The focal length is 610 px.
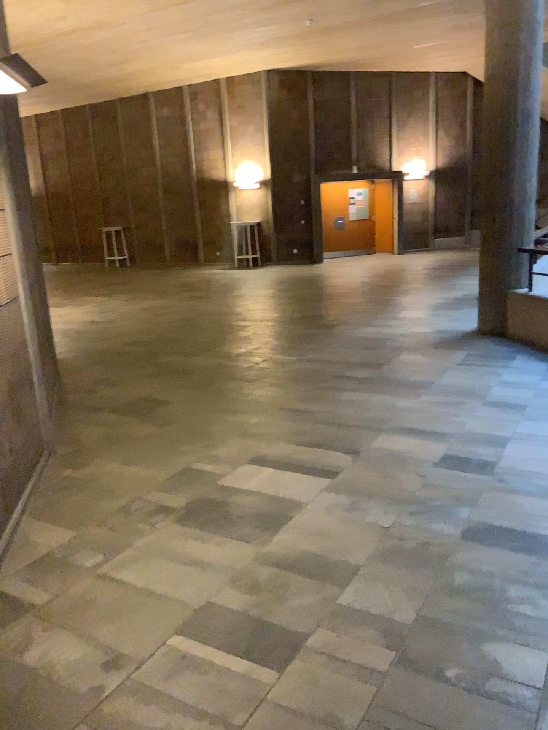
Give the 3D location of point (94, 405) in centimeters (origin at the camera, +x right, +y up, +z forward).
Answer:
(-144, -39, 489)

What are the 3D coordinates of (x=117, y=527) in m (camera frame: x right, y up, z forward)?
(-0.77, -0.85, 3.01)

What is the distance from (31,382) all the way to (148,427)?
1042 mm

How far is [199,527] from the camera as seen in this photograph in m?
2.96

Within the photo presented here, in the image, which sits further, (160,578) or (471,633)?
(160,578)

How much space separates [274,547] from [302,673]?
78cm

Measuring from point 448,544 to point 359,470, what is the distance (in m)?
0.88

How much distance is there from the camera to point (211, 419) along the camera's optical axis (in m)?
4.50

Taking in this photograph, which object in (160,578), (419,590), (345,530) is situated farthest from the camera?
(345,530)

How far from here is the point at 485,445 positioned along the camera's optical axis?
3.73 m

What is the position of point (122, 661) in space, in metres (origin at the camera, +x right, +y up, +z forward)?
(-0.52, -1.05, 2.09)

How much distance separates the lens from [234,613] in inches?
90.8

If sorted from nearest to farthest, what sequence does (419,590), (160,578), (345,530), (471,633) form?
1. (471,633)
2. (419,590)
3. (160,578)
4. (345,530)

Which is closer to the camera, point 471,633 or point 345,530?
point 471,633

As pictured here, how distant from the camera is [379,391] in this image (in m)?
4.89

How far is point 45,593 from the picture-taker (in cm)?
250

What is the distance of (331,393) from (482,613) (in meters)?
2.77

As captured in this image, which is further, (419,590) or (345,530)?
(345,530)

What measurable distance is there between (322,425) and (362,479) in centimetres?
91

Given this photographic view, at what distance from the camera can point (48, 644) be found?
2191 mm

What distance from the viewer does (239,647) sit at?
83.7 inches

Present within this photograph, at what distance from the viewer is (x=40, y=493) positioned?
3.41 m

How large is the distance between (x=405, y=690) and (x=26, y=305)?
9.31 ft
